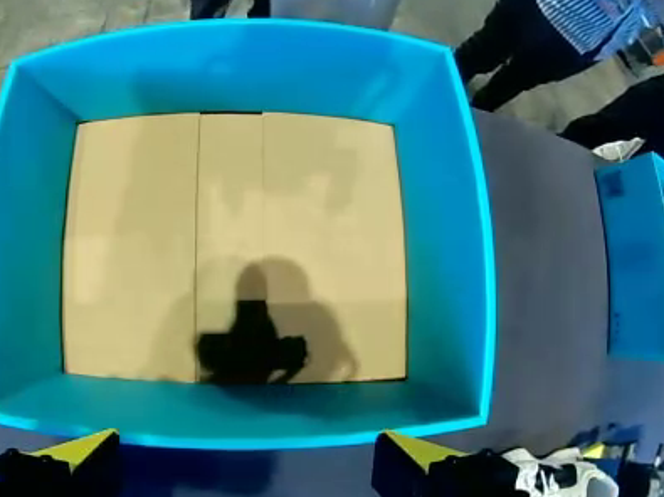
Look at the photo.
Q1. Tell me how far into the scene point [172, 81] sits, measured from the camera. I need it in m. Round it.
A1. About 0.28 metres

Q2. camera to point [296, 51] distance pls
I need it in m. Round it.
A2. About 0.26 metres

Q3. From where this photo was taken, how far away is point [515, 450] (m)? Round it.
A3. About 0.37 metres

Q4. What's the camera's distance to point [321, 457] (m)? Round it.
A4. About 0.32 metres

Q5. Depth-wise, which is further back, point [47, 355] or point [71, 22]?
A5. Point [71, 22]

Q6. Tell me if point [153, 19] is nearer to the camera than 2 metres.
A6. Yes

